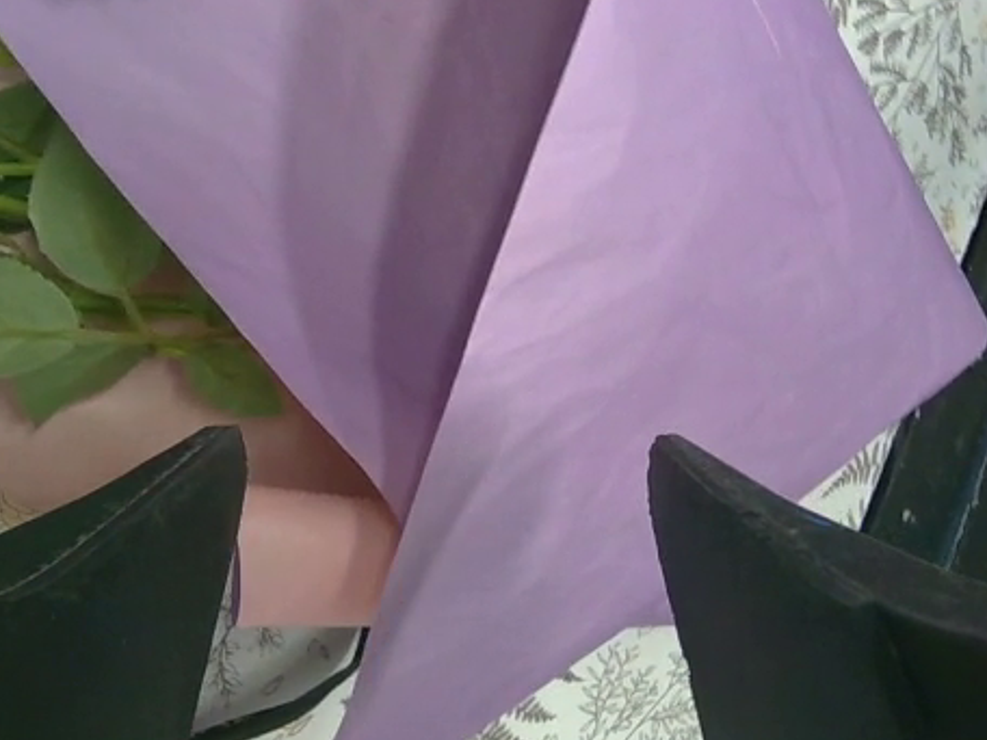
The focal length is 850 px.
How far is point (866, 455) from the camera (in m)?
0.407
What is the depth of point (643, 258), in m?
0.190
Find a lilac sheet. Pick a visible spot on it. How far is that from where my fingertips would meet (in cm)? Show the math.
Where the fingertips would meet: pixel (442, 450), depth ≈ 14.9 cm
Lilac sheet: pixel (533, 219), depth ≈ 17.4 cm
Forward = object depth - fingertip depth = 17.4 - 14.9 = 2.5 cm
Right of the fingertips ≈ 1.8 cm
Down from the fingertips ≈ -4.4 cm
Total distance = √(forward² + right² + down²) = √(2.5² + 1.8² + (-4.4)²) = 5.4 cm
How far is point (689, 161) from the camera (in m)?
0.192
